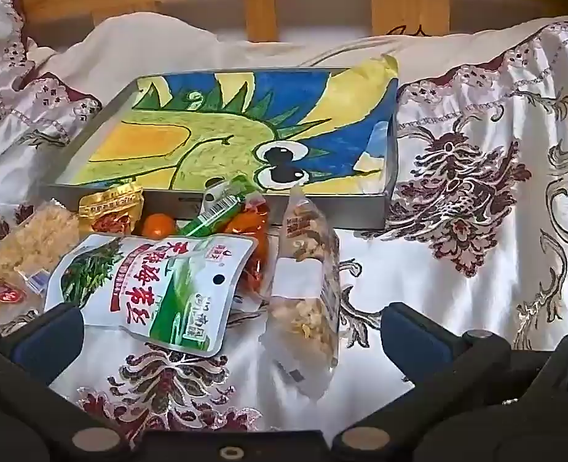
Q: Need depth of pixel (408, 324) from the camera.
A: Maybe 11.8 centimetres.
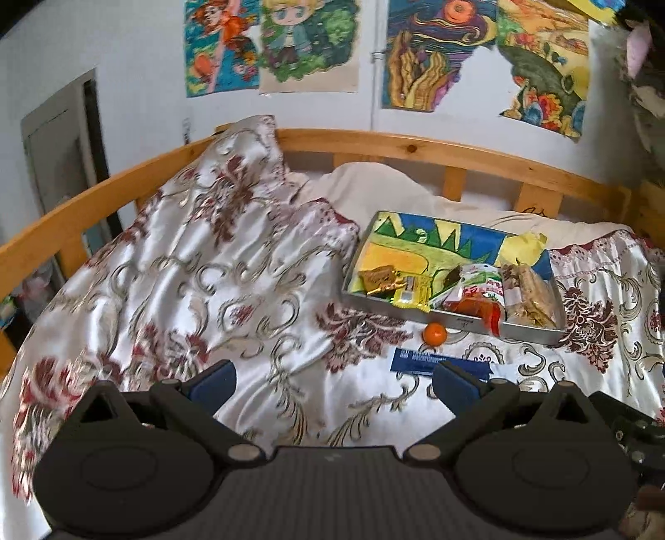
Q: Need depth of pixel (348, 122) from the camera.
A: Maybe 67.5 centimetres.
